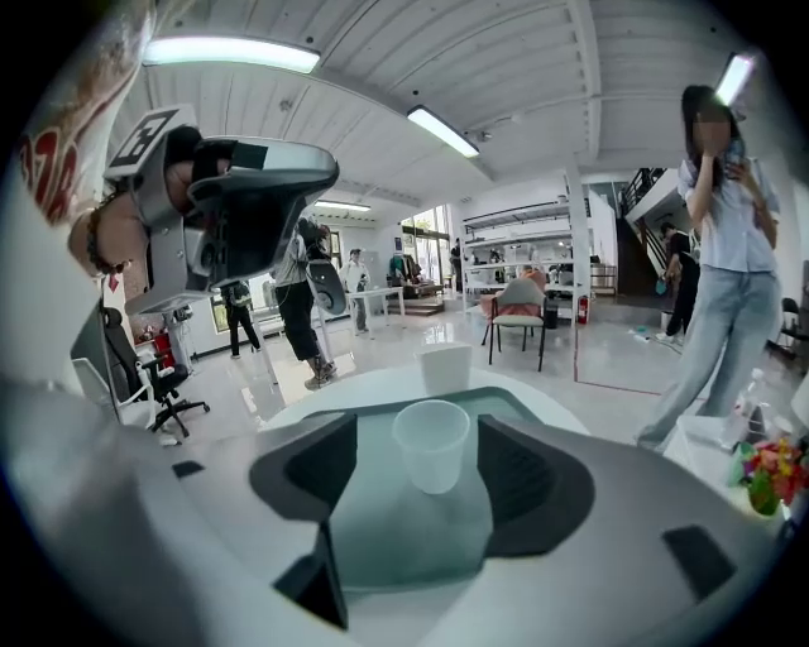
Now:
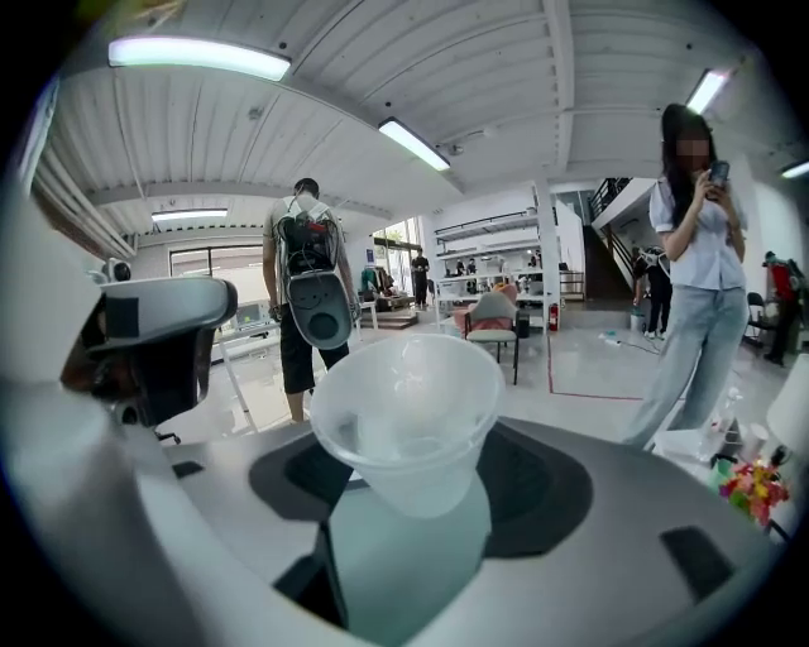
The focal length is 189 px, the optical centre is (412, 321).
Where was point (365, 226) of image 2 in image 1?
[394, 214]
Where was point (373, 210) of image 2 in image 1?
[402, 198]
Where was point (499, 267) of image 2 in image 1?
[529, 255]
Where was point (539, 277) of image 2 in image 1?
[569, 267]
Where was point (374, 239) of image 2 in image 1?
[403, 227]
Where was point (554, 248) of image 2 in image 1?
[585, 239]
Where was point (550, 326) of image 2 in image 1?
[579, 319]
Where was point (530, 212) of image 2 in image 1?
[561, 201]
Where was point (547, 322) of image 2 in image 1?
[576, 314]
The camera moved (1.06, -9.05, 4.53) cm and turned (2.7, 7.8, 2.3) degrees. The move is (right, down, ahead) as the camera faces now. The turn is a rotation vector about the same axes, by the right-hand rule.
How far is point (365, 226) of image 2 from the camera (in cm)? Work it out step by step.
Match in image 1: (394, 214)
Lens distortion: small
Corrected for the turn = (394, 214) rotated by (-2.7, -7.8, -2.3) degrees = (364, 224)
Parallax in y = 224 - 226 = -2 px, too small to triangulate
Estimated depth ≈ 481.1 cm
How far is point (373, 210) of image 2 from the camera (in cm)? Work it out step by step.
Match in image 1: (402, 198)
Lens distortion: too large to triangulate
Estimated depth ≈ 393.5 cm
